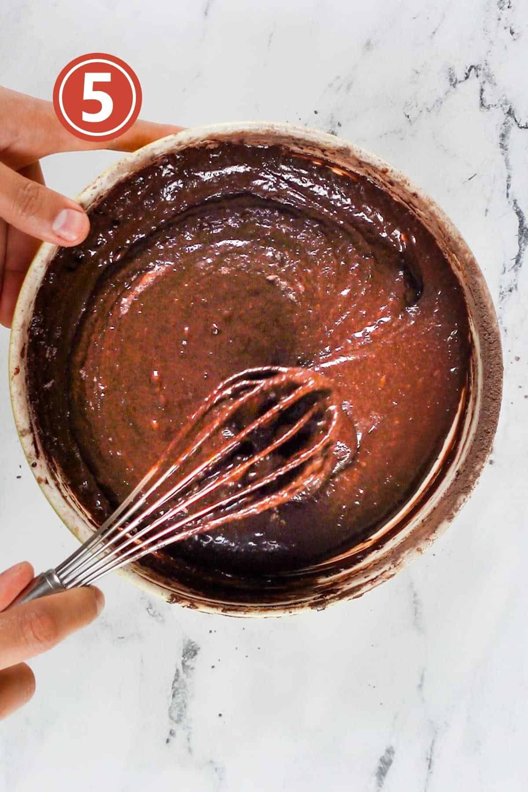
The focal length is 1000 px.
How far does the camera sit from the spot at <49, 203>, in millimetres?

393

Depth reading at the brownie batter at <236, 311>, in millimetres?

416

Estimate the distance that separates the brownie batter at <236, 311> and the metal whisk at <215, 471>. I need it in millimetres.

70

How far does the camera sit from the whisk handle at <39, 588>, in millimetres?

404

distance from camera to the metal whisk at <215, 471>, in millimetres?

430

How long would a straight line from the whisk handle at <39, 588> to the spot at <470, 100> be, in millimetres?

289

the depth at the spot at <203, 547>, in millimetres?

440

What depth would a depth sensor at the camera report for the spot at <470, 100>, in millimetres?

462

